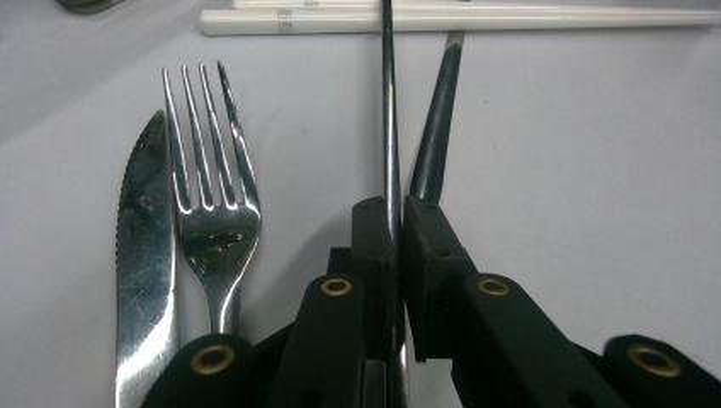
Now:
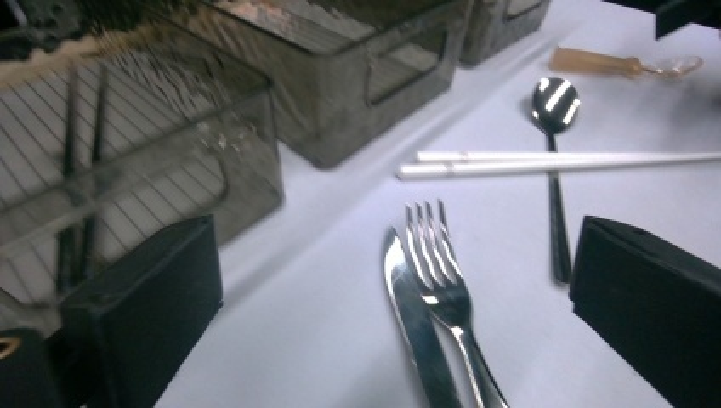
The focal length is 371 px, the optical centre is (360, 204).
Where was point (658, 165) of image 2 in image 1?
[613, 32]
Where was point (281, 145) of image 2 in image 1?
out of view
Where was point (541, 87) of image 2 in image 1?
out of view
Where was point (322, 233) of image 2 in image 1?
[40, 117]
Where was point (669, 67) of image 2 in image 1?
out of view
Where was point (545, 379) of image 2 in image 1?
hidden
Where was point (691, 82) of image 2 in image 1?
out of view
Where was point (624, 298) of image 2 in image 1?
on the gripper
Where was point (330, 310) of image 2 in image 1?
[11, 245]
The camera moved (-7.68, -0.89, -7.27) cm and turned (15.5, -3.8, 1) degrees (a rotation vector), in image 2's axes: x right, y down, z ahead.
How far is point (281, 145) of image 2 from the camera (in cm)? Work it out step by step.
In image 1: out of view, so can't triangulate
Estimated depth: about 24.9 cm
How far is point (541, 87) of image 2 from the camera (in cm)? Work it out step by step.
In image 1: out of view, so can't triangulate
Estimated depth: about 28.1 cm
